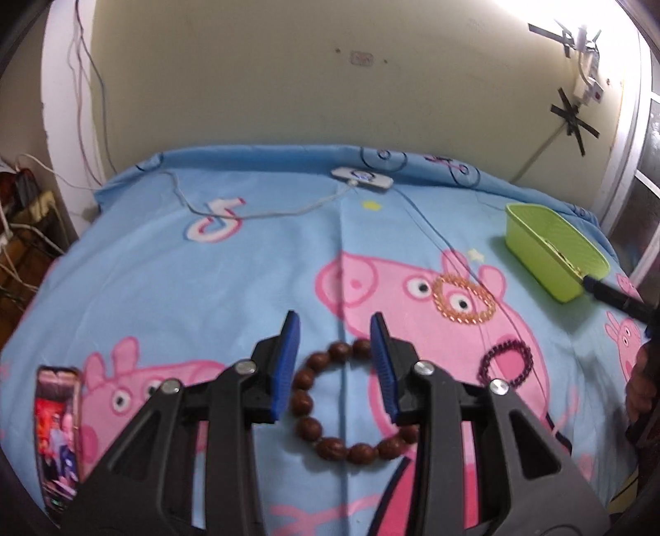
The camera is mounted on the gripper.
Depth-wise, the white charger seen at (362, 178) exceeds the bedsheet seen at (248, 264) by 15.1cm.
The cream wall seen at (289, 83) sits 33.2cm from the camera.
The bedsheet seen at (248, 264) and point (150, 136) sit about 39.0cm from each other.
Of the two, point (265, 97) and point (281, 285), the one nearest the camera is point (281, 285).
